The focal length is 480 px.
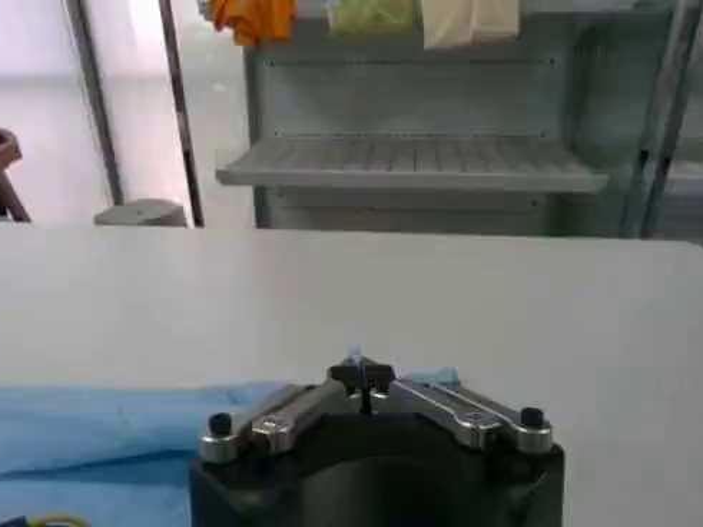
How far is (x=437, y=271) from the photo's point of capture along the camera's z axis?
49.6 cm

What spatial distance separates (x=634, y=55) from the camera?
3.163 ft

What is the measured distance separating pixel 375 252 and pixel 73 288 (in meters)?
0.32

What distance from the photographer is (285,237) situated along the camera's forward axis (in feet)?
1.95

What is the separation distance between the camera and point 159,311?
1.421ft

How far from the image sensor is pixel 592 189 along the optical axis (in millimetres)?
1053

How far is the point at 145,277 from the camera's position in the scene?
50.0 cm

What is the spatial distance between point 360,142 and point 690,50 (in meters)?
0.78

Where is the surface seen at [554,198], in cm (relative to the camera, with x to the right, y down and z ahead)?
(59.0, -18.8, 137.8)

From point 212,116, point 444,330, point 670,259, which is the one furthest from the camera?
point 212,116

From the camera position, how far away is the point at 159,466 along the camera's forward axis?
0.890ft

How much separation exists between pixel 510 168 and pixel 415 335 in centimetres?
83.5

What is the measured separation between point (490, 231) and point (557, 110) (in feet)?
1.25

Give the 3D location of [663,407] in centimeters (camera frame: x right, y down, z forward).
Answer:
(20.5, 9.4, 30.8)

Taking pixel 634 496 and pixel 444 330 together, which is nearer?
pixel 634 496

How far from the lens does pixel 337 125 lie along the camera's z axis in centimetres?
142.8

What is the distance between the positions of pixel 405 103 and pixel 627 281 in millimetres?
1031

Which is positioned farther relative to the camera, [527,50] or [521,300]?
[527,50]

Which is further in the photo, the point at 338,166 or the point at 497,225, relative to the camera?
the point at 497,225

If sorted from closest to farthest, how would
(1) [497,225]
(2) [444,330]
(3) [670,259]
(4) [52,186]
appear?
(2) [444,330] → (3) [670,259] → (1) [497,225] → (4) [52,186]

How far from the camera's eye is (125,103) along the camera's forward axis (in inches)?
68.44

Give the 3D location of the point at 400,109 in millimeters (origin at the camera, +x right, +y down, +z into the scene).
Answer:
(141, -446, 1386)

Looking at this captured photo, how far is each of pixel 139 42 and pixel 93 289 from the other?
4.856 ft
